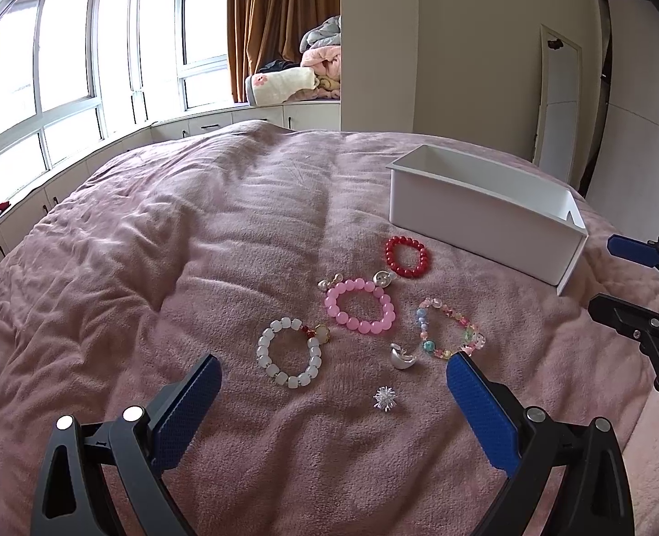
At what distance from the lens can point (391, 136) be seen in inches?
32.97

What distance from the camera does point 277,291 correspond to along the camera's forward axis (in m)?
0.287

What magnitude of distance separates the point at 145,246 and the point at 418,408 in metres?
0.374

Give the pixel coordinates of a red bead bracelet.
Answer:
[406,256]

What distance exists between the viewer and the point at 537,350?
0.237 metres

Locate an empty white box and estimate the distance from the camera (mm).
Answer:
(484, 211), 317 mm

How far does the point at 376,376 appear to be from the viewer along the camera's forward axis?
22.9 centimetres

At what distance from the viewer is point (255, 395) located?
7.94 inches

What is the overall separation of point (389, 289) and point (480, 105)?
4.936ft

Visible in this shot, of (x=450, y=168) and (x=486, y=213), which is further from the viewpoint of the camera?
(x=450, y=168)

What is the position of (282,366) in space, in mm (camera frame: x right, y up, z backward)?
(-40, -85, -228)

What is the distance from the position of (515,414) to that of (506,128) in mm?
1776

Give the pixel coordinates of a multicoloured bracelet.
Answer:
(449, 333)

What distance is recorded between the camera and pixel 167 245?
340mm

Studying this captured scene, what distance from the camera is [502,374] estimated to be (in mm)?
228

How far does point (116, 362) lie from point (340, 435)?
223 mm

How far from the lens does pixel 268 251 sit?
329 mm

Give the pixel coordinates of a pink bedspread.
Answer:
(169, 260)

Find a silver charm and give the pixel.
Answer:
(401,357)

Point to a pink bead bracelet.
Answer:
(359, 306)

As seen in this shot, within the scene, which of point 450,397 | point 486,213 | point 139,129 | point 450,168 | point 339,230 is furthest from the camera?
point 139,129

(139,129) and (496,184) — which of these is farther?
(139,129)

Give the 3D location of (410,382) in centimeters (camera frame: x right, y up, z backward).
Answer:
(7.2, -10.2, -22.9)
